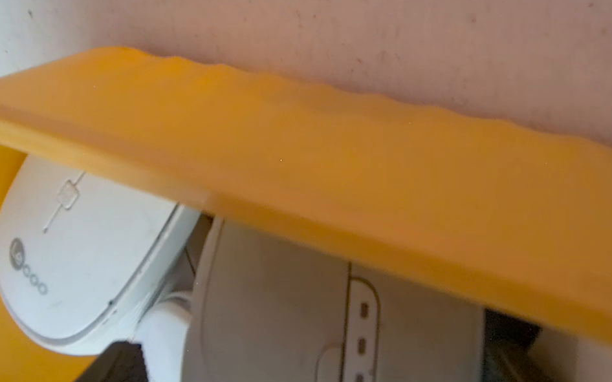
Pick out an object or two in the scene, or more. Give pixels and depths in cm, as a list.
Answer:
- greyish-white mouse (325, 379): 9.1 cm

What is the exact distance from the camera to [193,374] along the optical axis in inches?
3.77

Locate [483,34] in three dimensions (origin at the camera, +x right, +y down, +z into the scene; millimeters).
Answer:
(44, -36, 101)

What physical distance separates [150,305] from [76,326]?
0.069 ft

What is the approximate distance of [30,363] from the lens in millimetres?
187

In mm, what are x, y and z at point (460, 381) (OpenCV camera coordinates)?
(31, 35, 92)

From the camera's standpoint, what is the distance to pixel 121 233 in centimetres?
13.4

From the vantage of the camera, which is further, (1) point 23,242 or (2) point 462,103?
(1) point 23,242

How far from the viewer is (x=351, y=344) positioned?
3.58 inches

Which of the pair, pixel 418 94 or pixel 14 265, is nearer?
pixel 418 94

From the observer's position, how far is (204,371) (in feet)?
0.31

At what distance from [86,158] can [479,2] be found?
89 mm

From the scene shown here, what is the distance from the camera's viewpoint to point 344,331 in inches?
3.60

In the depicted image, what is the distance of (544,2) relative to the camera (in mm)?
92

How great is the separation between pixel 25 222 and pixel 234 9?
0.09m

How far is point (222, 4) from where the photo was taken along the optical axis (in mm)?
125
